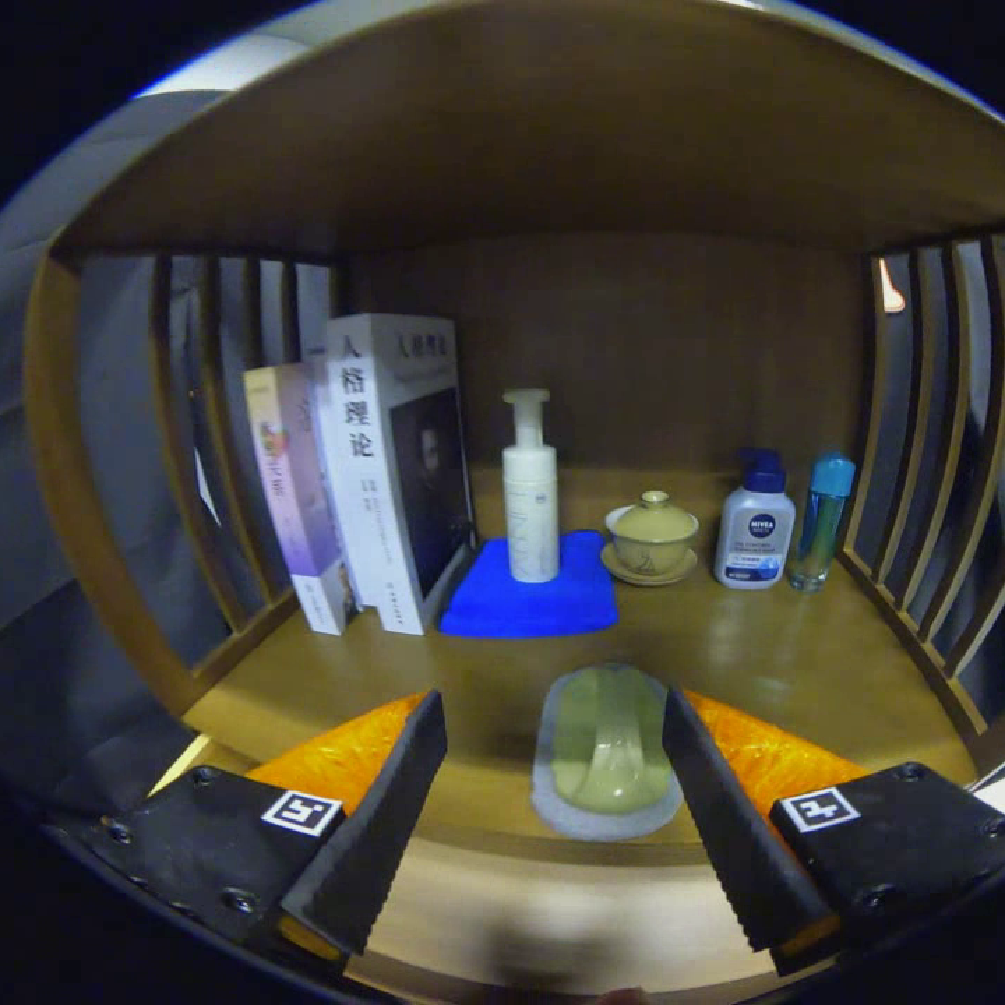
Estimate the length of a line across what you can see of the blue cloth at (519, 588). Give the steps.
True size ≈ 12.8 cm
Edge pixels: (453, 595), (610, 579)
Apparent size = √((610 − 453)² + (595 − 579)²) = 158 px
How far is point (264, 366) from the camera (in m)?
0.30
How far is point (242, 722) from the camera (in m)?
0.23
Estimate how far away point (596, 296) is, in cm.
37.3
